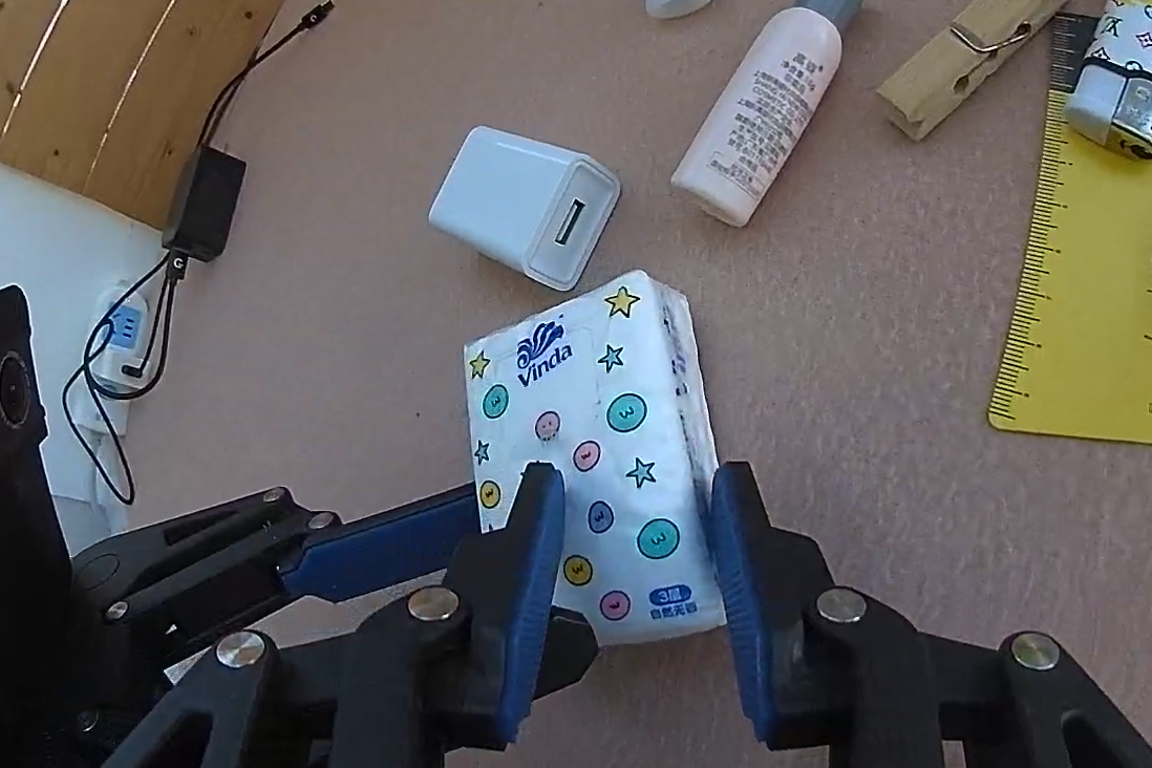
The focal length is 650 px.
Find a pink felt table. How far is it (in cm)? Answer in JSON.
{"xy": [841, 383], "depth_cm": 13.0}
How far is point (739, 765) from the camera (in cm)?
11.6
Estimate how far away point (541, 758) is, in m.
0.14
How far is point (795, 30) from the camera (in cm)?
13.9
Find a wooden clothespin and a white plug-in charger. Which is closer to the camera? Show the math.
Wooden clothespin: at (972, 59), depth: about 11.9 cm
White plug-in charger: at (526, 207), depth: about 16.5 cm
Comparison: 11.9 < 16.5
Answer: wooden clothespin
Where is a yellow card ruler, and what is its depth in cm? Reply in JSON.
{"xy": [1103, 278], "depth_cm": 10.4}
